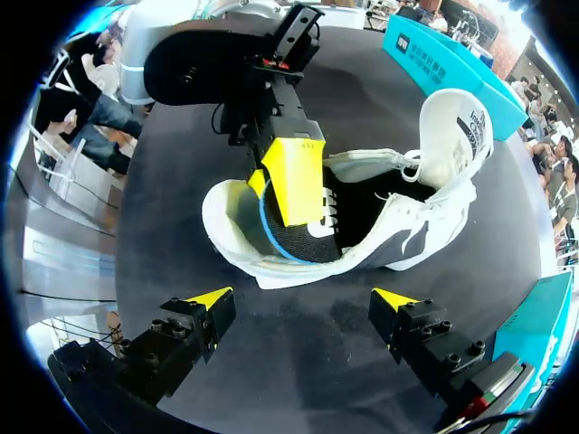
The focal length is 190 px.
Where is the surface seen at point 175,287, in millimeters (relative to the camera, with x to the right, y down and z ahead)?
(-164, 84, 194)

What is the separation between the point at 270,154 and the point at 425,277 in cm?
22.7

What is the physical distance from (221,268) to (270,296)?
0.065m

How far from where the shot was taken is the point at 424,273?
0.196 metres

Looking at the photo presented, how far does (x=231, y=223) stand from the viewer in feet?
0.316

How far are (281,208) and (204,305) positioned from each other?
5.8 cm

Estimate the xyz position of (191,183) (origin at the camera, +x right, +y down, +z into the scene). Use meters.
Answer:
(-0.157, -0.056, 0.233)

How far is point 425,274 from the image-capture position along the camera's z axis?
19.6cm

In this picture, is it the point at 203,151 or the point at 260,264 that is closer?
the point at 260,264

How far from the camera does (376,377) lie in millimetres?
162

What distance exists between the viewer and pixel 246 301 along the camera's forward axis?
0.631 feet

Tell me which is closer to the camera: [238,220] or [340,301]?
[238,220]

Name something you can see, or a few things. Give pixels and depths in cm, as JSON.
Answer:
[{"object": "shoe", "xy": [407, 231], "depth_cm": 11.4}]

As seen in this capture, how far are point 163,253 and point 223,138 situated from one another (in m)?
0.189

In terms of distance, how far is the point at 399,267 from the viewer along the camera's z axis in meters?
0.184

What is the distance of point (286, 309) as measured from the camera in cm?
19.0

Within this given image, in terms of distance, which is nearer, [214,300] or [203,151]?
[214,300]

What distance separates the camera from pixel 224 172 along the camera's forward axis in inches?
9.27
